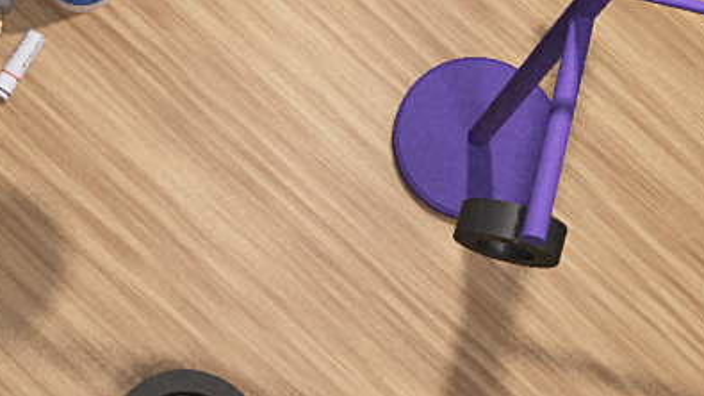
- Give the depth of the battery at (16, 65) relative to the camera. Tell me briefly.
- Close to 110.0 cm.
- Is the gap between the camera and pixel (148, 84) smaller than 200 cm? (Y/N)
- Y
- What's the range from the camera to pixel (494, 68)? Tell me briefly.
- 113.9 cm, roughly.
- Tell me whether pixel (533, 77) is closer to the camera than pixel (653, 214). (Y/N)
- Y
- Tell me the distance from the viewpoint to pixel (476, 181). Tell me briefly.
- 112.2 cm or so.
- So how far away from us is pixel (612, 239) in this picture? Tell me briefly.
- About 114.0 cm.
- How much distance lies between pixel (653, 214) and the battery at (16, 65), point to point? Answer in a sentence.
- That's roughly 44.3 cm.
